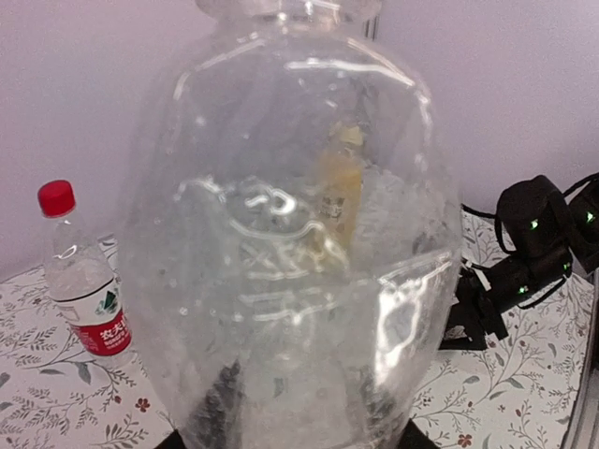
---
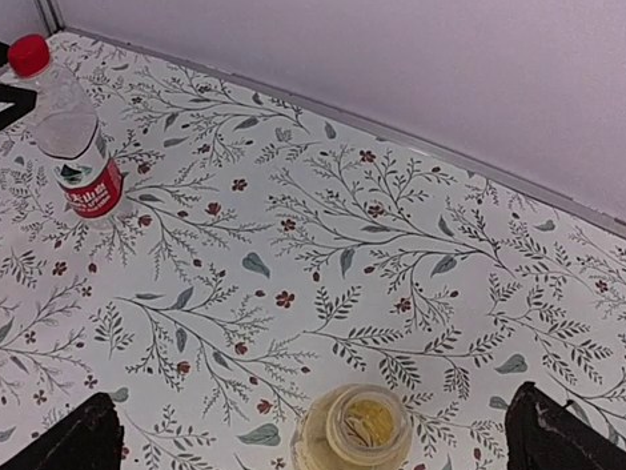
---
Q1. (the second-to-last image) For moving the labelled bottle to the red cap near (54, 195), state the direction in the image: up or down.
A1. up

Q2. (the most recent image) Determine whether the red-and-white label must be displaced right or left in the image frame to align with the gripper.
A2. right

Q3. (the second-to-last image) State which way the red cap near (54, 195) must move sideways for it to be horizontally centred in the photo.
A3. right

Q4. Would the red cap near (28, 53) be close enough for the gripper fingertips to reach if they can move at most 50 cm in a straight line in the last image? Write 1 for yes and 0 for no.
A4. 1

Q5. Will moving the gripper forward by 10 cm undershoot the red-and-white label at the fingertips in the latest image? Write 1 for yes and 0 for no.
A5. 1

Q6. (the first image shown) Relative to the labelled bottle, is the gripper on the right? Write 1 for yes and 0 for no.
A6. 1

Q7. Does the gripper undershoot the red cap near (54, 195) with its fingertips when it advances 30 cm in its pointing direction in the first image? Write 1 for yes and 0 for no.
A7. 0

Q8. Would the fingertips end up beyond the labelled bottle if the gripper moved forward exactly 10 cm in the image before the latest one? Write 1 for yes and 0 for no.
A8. 0

